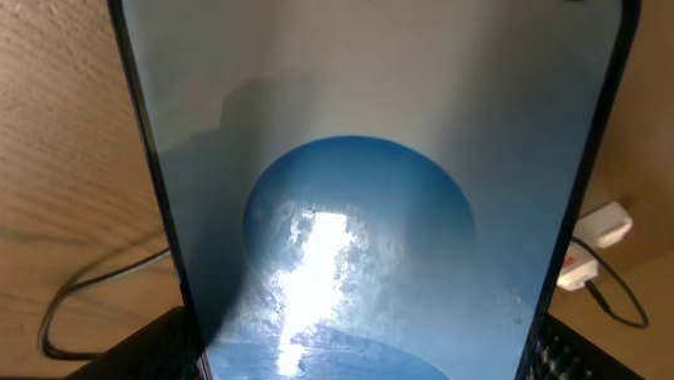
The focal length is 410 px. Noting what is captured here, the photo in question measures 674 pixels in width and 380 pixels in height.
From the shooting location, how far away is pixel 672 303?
2.322ft

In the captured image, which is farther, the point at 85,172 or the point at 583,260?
the point at 583,260

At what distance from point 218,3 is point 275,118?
19mm

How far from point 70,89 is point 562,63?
0.569ft

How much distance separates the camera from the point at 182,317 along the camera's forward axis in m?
0.089

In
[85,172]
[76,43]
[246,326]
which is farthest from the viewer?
[85,172]

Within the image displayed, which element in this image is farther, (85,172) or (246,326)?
(85,172)

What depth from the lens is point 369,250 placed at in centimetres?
7.7

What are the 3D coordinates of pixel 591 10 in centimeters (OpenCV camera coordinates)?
(3.6, -2.5, 5.5)

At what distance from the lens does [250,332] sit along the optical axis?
89 mm

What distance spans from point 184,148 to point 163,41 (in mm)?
18

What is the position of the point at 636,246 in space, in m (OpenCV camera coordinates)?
(0.496, 0.094, 0.642)

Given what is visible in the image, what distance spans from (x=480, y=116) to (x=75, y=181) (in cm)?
20.1

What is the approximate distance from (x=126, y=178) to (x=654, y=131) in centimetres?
40.1

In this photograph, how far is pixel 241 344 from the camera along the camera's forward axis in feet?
0.298

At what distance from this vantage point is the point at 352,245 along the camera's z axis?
7.7 cm

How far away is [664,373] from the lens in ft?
2.213

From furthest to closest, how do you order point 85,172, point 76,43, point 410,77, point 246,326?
point 85,172 → point 76,43 → point 246,326 → point 410,77

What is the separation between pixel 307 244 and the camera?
0.078 m

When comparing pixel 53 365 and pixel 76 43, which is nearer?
pixel 76 43

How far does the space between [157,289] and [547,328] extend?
0.936 ft

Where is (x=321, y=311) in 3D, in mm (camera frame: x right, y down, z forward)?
(-3, 25, 84)

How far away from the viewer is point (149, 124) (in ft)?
0.234
